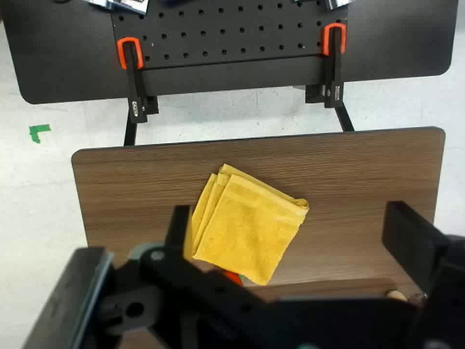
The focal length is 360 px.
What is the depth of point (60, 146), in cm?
131.2
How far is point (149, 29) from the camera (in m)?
0.457
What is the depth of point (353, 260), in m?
0.655
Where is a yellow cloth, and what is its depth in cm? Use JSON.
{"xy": [248, 218], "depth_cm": 61.6}
